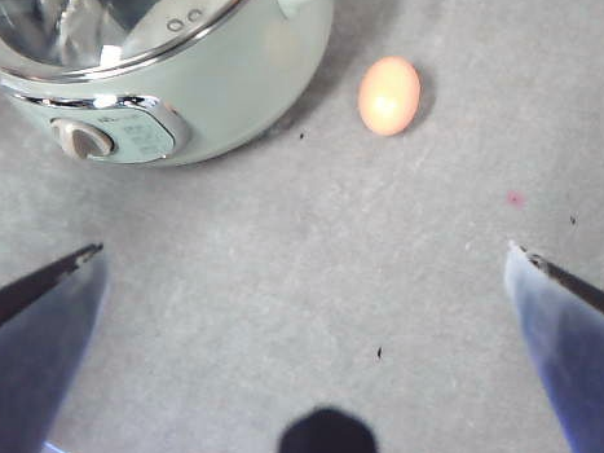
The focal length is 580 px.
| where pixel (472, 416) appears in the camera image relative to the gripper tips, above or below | Below. |
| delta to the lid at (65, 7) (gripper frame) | 19.3 cm left, 1.1 cm up, 33.8 cm forward. |
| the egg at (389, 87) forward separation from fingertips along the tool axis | 27.2 cm. |
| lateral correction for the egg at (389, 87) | Right. |
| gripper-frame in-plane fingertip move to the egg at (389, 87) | 4.8 cm right, 3.4 cm down. |
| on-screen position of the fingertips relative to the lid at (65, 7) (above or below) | Below. |
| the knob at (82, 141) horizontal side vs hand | Left. |
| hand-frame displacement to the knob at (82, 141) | 14.8 cm left, 5.7 cm down, 22.7 cm forward. |
